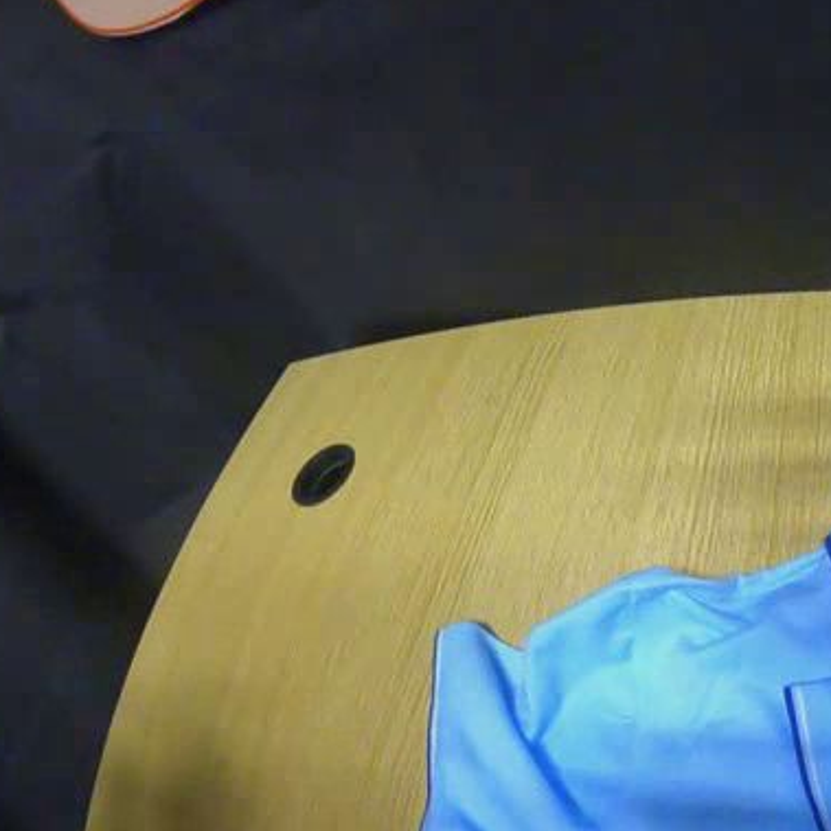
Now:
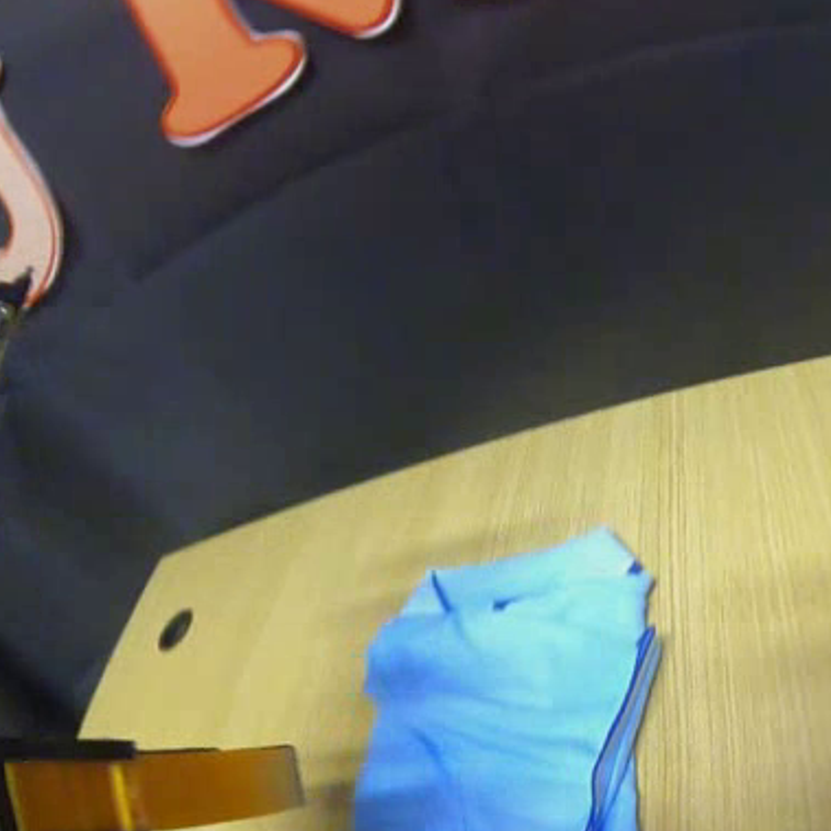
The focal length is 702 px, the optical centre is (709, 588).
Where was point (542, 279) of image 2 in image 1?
out of view
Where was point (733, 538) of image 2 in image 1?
out of view
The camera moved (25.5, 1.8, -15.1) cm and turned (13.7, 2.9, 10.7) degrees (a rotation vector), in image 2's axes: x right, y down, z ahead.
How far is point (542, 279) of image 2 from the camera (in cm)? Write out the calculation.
Match in image 1: out of view, so can't triangulate
Estimated depth ≈ 41.5 cm
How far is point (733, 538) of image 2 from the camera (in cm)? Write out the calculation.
Match in image 1: out of view, so can't triangulate
Estimated depth ≈ 41.9 cm
